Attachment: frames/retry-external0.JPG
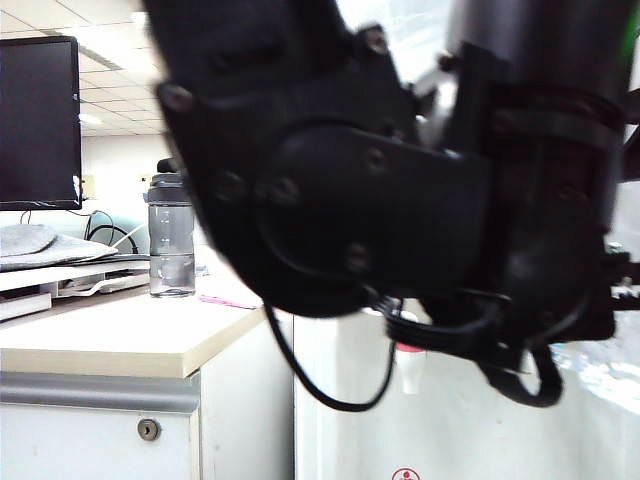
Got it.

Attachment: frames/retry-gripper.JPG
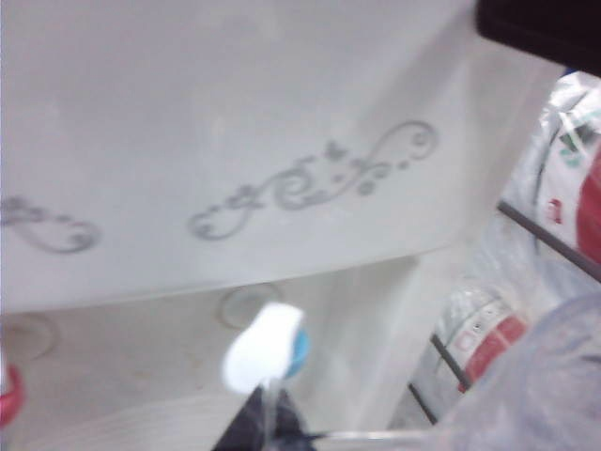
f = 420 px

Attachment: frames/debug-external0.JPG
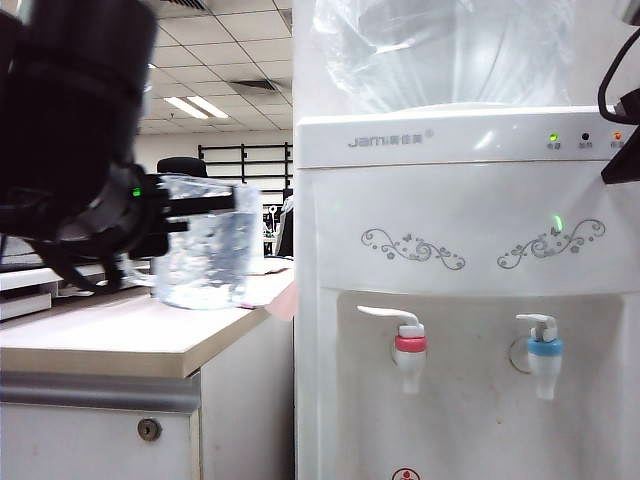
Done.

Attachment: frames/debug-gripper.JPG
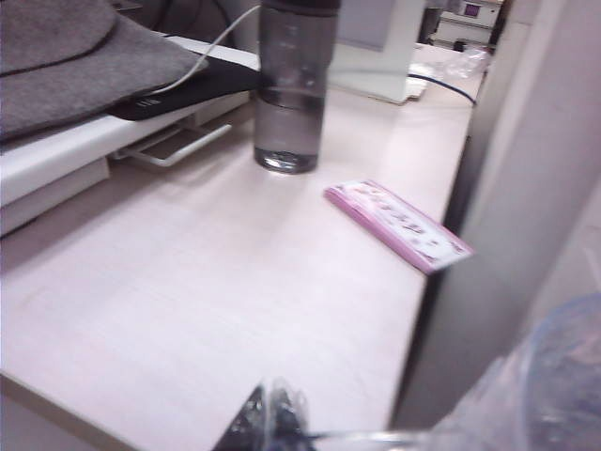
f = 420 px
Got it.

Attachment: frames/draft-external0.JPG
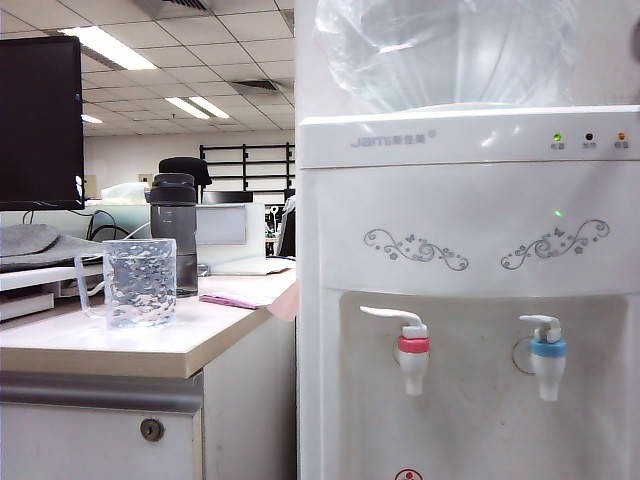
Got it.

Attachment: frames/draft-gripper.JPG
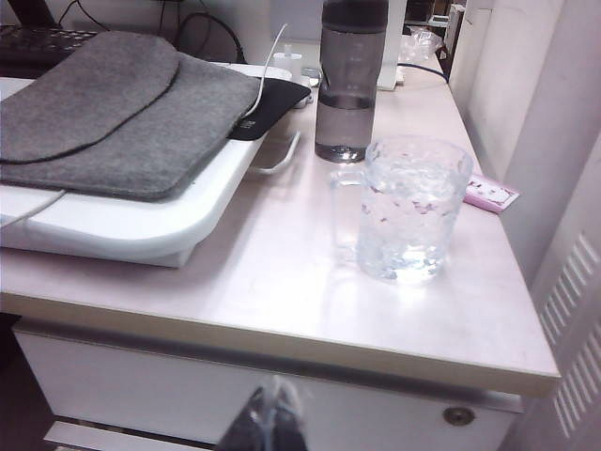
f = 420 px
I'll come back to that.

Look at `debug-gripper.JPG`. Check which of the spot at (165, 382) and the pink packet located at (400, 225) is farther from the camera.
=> The pink packet located at (400, 225).
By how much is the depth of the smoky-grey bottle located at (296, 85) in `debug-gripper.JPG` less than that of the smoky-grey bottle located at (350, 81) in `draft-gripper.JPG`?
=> 8.3 cm.
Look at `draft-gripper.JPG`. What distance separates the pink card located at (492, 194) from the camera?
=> 45.5 cm.
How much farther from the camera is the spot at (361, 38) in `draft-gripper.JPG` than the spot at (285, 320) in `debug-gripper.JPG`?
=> 18.1 cm.
